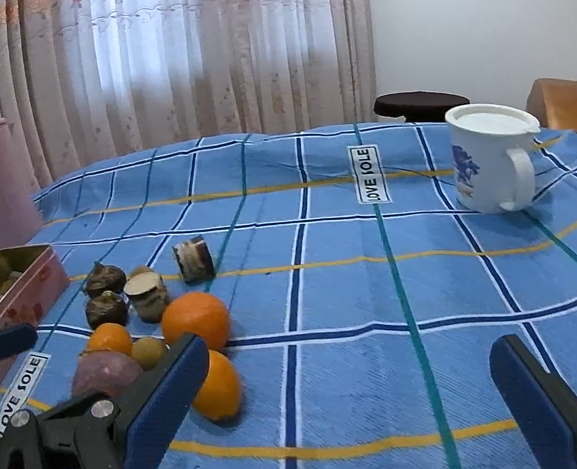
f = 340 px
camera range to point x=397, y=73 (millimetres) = 2229
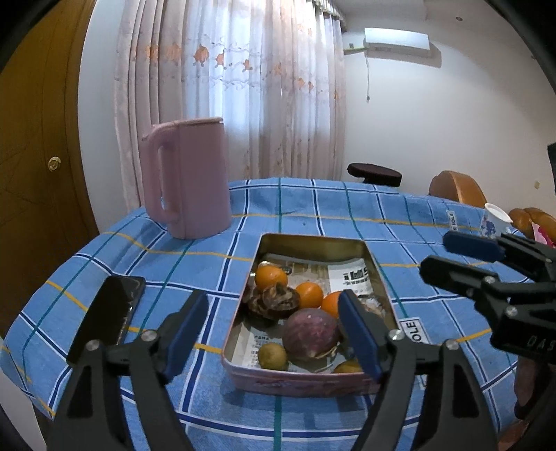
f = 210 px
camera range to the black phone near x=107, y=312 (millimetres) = 194
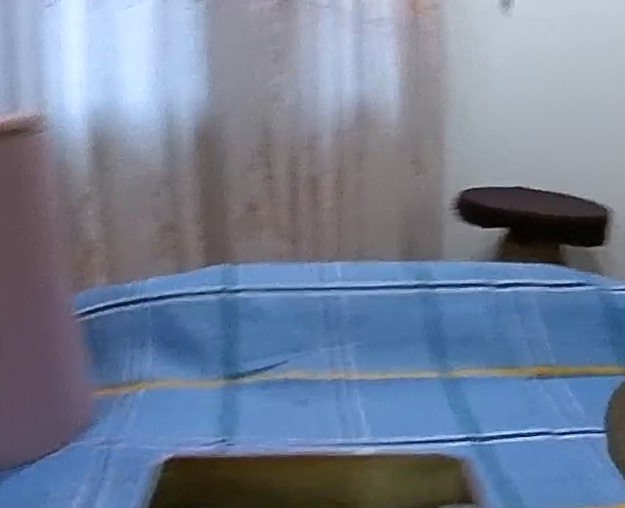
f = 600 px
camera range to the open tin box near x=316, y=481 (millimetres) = 266
